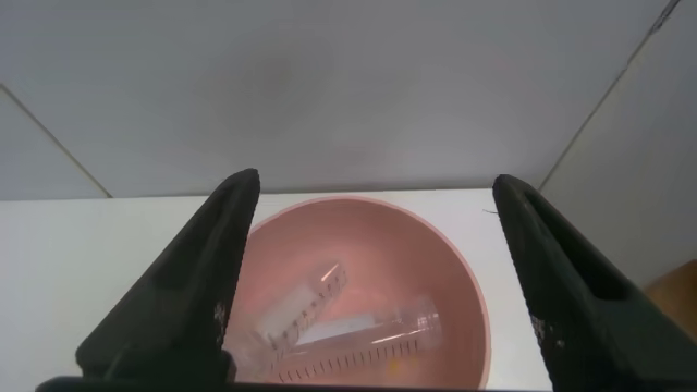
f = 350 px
Is the camera closer to the point at (457, 47) than to the point at (136, 122)? Answer yes or no.
yes

Which is the closer of the two, the bowl at (457, 271) or the point at (214, 111)?
the bowl at (457, 271)

How far off is the point at (297, 257) from whoever took this picture (cm)?
~23.7cm

